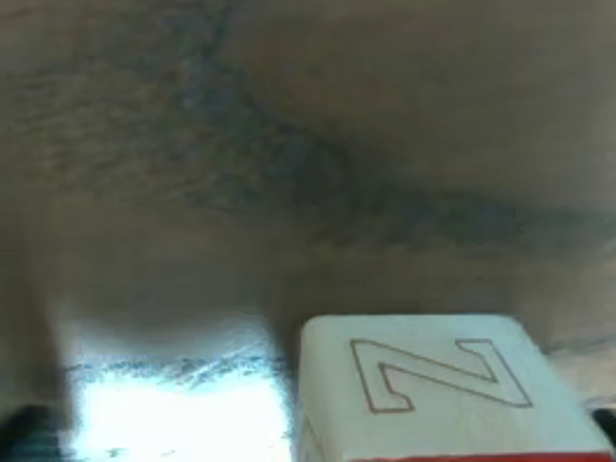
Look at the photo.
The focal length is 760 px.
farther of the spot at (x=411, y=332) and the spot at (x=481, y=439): the spot at (x=411, y=332)
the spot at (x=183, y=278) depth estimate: 0.098 m
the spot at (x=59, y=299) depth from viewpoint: 0.097 m
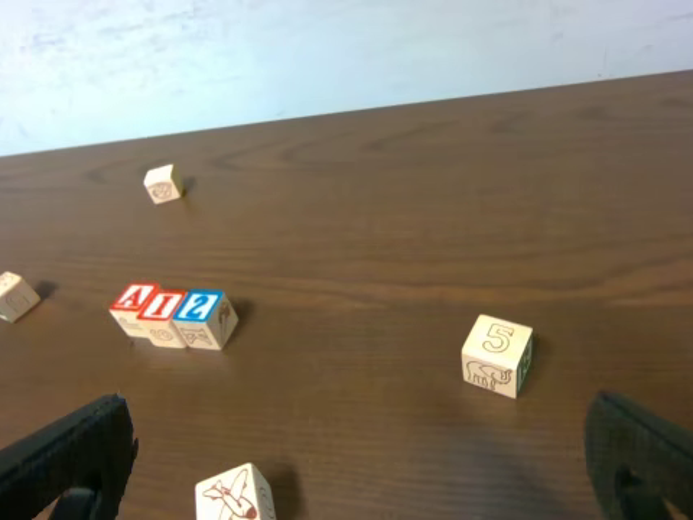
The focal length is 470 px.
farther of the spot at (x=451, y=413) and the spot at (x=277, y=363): the spot at (x=277, y=363)
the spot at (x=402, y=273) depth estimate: 0.355 m
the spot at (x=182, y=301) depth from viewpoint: 0.339 m
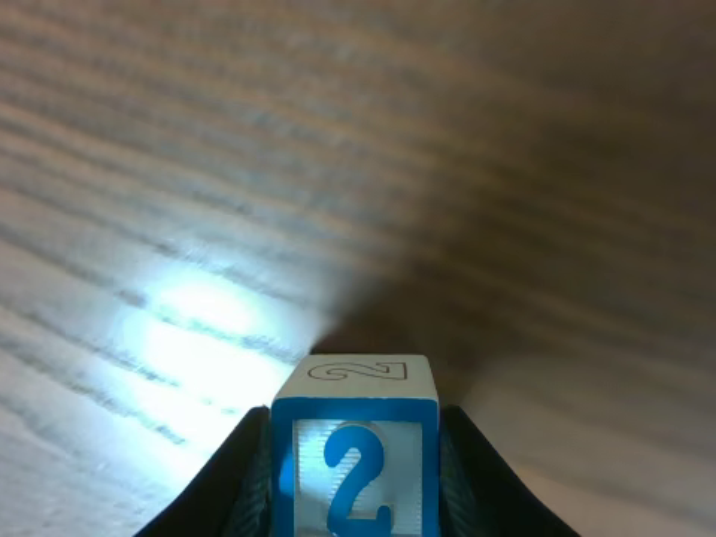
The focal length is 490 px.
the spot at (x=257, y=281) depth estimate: 0.114 m
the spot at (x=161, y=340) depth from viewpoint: 0.121 m
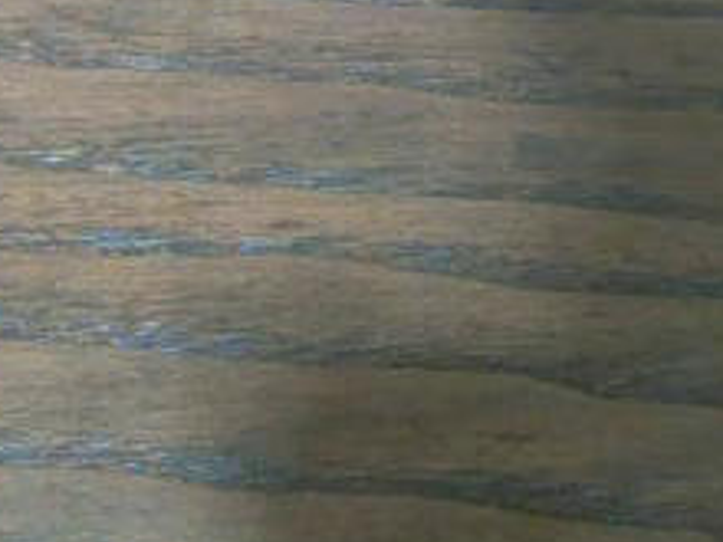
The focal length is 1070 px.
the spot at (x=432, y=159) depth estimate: 0.130 m
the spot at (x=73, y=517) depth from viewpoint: 0.122 m
